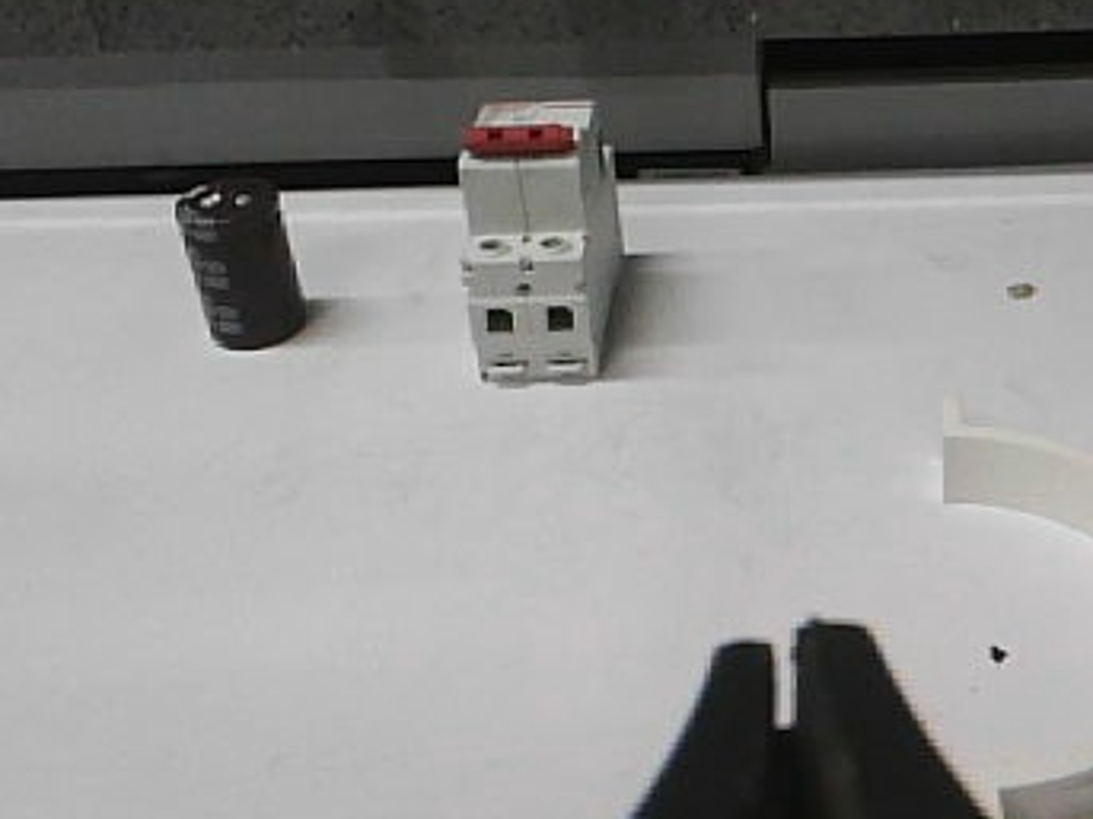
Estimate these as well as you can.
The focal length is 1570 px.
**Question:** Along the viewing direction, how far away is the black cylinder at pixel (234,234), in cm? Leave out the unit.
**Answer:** 47.4

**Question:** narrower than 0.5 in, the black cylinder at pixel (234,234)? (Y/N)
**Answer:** N.

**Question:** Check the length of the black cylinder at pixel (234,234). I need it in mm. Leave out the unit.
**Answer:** 53

